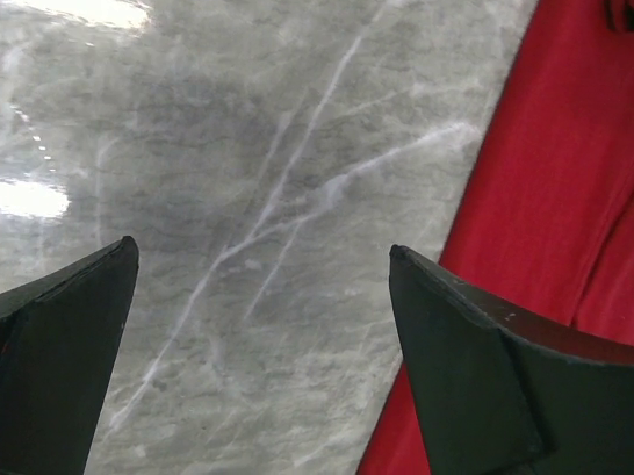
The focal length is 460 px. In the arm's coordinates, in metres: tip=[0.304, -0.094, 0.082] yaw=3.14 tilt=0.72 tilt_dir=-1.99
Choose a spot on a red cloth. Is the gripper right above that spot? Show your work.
Red cloth: at (553, 228)
Where the gripper would land: (218, 202)
Error right in the picture: about 0.208 m
Error up in the picture: about -0.029 m
Picture right, in the arm's axes = (cos(yaw), sin(yaw)) = (cos(3.14), sin(3.14)) = (-1.000, 0.002)
Picture up, in the arm's axes = (-sin(yaw), cos(yaw)) = (-0.002, -1.000)
Move = error right * picture right + error up * picture up = 0.208 * (-1.000, 0.002) + (-0.029) * (-0.002, -1.000) = (-0.208, 0.029) m
Goal = tip + move = (0.304, -0.094) + (-0.208, 0.029) = (0.096, -0.065) m
Distance to move = sqrt((-0.208)^2 + 0.029^2) = 0.210 m
Lined up (within 0.02 m)? 0.210 >= 0.02, so no
